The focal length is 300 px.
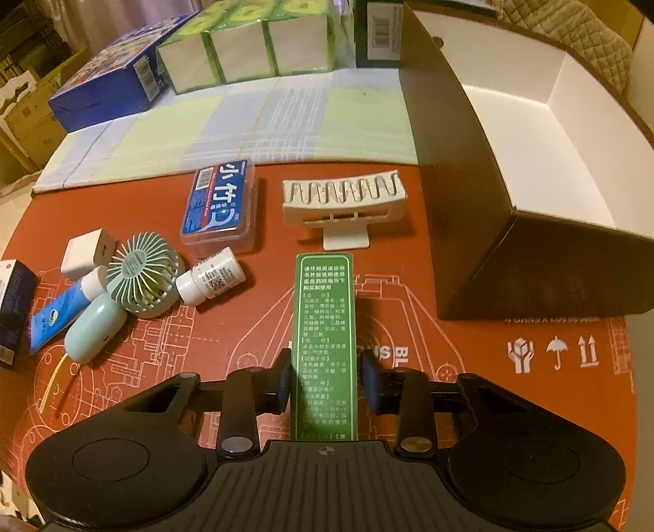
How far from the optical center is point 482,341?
0.191 m

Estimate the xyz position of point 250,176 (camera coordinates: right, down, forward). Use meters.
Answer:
(-0.063, -0.089, 0.241)

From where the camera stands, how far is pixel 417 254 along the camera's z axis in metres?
0.225

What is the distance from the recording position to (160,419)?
2.42 inches

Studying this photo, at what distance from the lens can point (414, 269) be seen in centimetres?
21.9

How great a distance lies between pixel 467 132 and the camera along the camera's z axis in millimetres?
131

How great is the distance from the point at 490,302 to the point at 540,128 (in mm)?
310

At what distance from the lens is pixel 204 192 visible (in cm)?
23.0

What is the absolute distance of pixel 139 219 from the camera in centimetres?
26.3

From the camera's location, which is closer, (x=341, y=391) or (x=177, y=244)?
(x=341, y=391)

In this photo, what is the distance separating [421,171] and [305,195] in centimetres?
12.1

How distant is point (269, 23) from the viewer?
0.282 metres

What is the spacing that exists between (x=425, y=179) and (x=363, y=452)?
0.761 ft

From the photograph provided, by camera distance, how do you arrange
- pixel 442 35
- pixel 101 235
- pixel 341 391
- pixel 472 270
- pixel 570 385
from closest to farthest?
pixel 341 391
pixel 472 270
pixel 570 385
pixel 101 235
pixel 442 35

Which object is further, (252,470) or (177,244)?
(177,244)

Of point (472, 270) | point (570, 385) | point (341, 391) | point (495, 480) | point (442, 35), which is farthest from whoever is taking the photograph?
point (442, 35)

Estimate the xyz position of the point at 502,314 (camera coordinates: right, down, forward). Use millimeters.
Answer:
(121, 21, 185)

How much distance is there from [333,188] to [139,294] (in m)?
0.159

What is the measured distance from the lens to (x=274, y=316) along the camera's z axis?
21.0cm

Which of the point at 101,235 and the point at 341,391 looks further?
the point at 101,235

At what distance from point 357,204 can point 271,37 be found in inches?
11.95

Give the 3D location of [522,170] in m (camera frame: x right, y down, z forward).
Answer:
(0.205, -0.118, 0.258)

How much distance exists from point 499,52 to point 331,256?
38.6 cm
